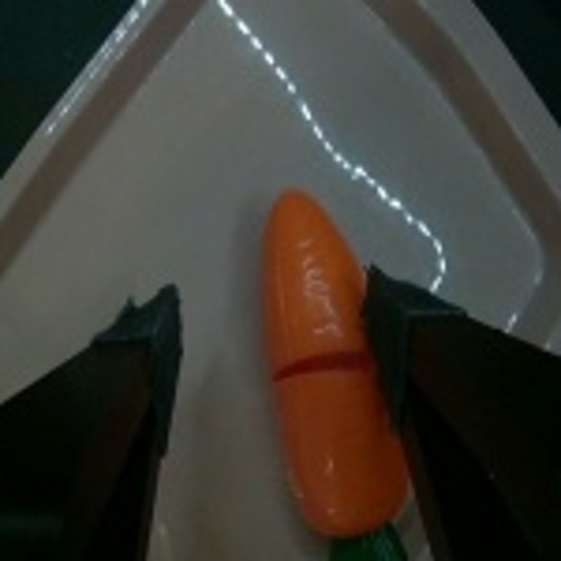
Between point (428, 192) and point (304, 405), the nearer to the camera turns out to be point (304, 405).
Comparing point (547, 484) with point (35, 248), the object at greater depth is point (35, 248).
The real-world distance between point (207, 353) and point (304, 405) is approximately 35 millimetres.
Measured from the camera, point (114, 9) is 175 millimetres away.
